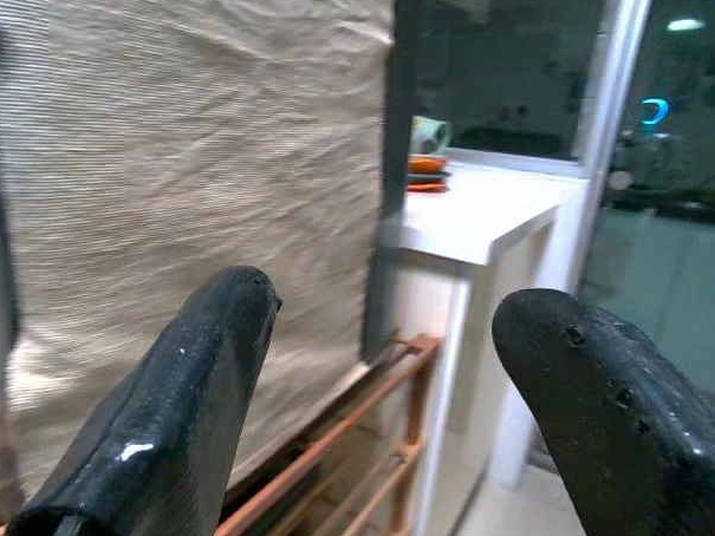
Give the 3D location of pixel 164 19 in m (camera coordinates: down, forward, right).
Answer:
(-0.128, 0.237, -0.099)

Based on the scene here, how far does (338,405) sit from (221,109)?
33.9 centimetres

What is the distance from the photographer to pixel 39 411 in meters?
0.239

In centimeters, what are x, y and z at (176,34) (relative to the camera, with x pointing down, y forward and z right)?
(-12.3, 24.4, -9.6)

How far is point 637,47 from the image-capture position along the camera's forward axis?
0.919 metres

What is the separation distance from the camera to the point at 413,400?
700 mm

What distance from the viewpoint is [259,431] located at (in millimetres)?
378

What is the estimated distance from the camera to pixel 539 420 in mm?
87

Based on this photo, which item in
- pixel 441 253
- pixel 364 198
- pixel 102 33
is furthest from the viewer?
pixel 441 253

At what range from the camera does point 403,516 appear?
2.509 feet

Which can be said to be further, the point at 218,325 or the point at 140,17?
the point at 140,17

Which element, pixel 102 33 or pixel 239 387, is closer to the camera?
pixel 239 387

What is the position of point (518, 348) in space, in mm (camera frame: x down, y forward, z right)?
(16, 93, 31)

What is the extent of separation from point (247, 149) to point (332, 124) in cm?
9.3

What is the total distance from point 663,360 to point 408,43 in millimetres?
441

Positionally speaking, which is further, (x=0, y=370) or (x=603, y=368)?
(x=0, y=370)

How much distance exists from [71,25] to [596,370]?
0.247 metres

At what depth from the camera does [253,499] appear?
15.03 inches

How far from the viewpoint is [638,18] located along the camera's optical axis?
2.931ft

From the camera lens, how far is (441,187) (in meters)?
0.941

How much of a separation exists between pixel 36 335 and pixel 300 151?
0.201m

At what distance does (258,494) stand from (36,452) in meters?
0.189

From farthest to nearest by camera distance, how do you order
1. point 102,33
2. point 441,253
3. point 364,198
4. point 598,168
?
point 598,168 > point 441,253 > point 364,198 > point 102,33
